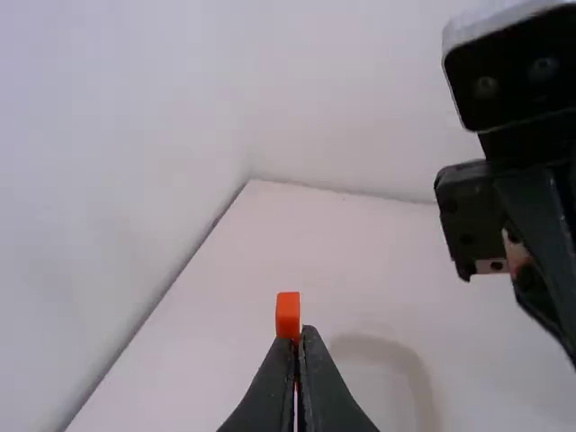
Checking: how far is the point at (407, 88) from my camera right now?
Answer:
around 0.781 m
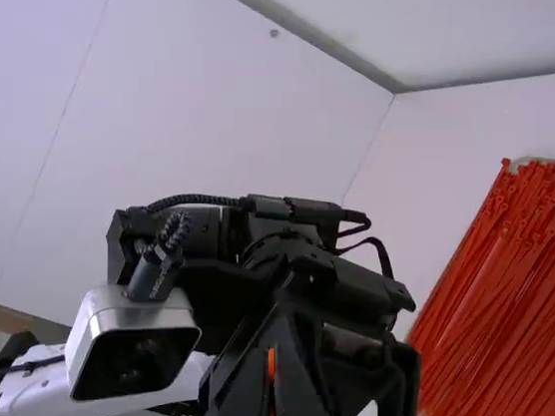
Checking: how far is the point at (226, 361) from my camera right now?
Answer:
around 0.179 m
